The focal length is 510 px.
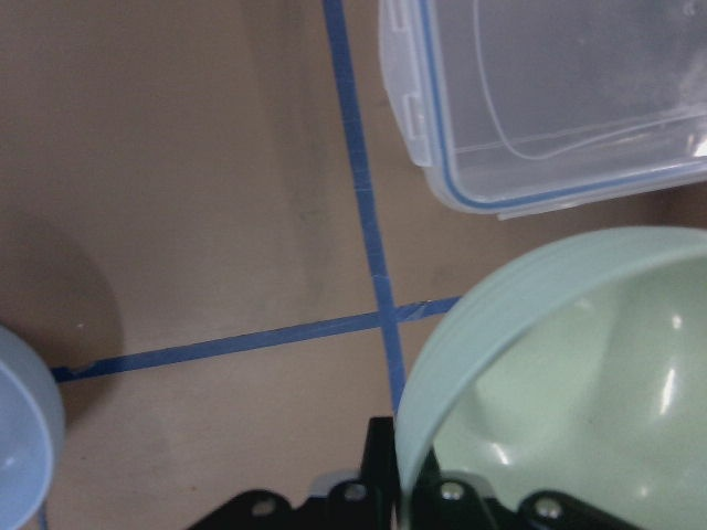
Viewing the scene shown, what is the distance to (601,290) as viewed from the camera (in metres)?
0.155

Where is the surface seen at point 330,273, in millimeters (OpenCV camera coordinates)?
(-14, 4, 294)

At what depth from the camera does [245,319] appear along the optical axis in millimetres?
299

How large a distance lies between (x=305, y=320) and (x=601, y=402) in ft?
0.565

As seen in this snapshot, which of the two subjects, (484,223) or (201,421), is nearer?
(484,223)

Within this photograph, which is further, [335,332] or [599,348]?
[335,332]

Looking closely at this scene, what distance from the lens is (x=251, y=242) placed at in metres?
0.286

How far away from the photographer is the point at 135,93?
0.261 metres

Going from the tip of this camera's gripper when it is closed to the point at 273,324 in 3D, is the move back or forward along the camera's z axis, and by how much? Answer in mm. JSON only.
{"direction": "forward", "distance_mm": 140}

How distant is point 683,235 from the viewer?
121 millimetres

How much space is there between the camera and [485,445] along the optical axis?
174 mm

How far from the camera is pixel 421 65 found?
0.194 m

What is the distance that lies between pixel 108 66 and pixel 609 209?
0.279 m

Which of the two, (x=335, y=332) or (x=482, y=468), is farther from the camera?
(x=335, y=332)

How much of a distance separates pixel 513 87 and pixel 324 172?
0.109m

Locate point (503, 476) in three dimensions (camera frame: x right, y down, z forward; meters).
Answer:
(0.050, 0.071, 0.173)

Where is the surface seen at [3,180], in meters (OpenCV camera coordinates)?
(-0.186, -0.046, 0.270)

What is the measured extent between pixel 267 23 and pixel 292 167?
2.81 inches

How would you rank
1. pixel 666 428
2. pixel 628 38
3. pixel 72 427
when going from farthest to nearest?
pixel 72 427
pixel 628 38
pixel 666 428

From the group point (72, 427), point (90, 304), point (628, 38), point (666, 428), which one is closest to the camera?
point (666, 428)

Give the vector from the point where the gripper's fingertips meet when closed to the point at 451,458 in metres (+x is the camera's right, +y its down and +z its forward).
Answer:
(0.020, 0.007, 0.011)

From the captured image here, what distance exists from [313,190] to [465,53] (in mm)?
106

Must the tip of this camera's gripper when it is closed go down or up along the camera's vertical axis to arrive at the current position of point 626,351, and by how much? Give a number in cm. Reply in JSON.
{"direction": "up", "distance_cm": 3.1}

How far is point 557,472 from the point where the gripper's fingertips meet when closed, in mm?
58

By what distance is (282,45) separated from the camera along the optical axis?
0.259 metres

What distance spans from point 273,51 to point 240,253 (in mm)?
108

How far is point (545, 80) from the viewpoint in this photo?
26.9 cm
